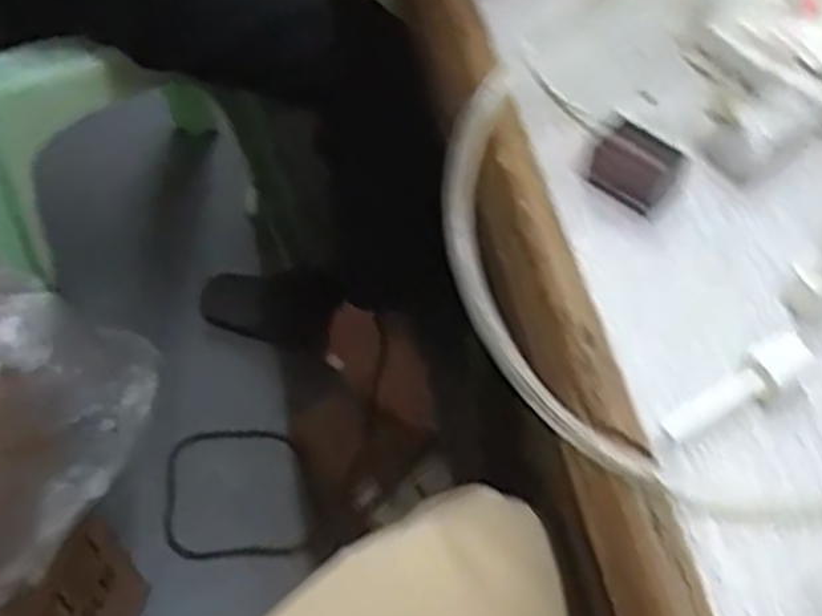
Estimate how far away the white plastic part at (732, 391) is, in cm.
36.9
